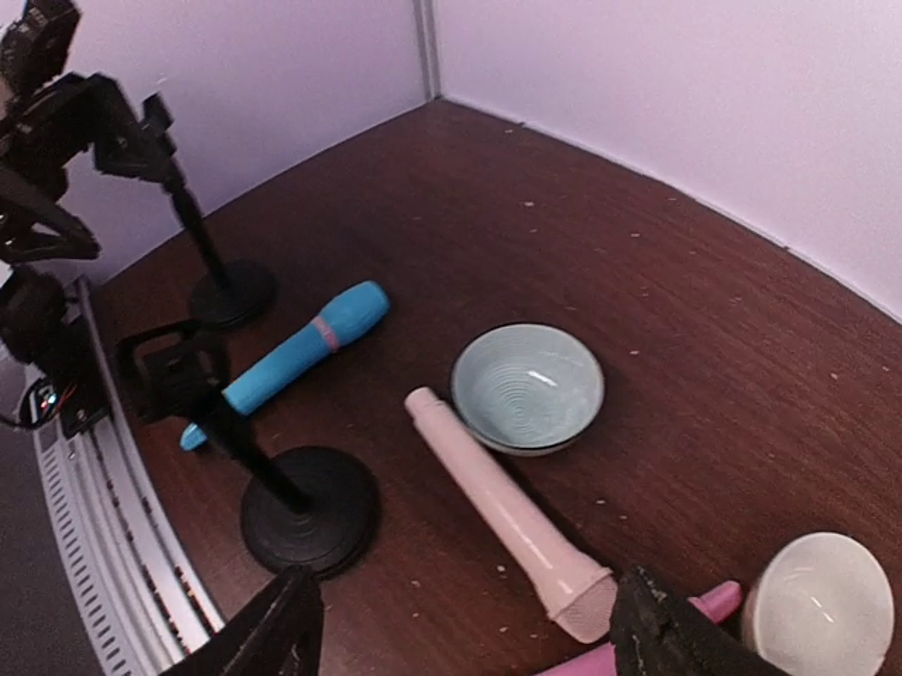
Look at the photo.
(1) How far should I advance the hand so its fingertips are level with the stand at (x=312, y=499) (cm)?
Solution: 19.6 cm
(2) Which way must you shift to be aligned with the blue microphone at (x=353, y=313): left or right?
Solution: Left
(3) Before grasping the pink microphone at (x=578, y=590), should you move the gripper right? True or false?
Solution: True
(4) How far does the hand have to reach forward to get level with the blue microphone at (x=353, y=313) (cm)?
Solution: 34.0 cm
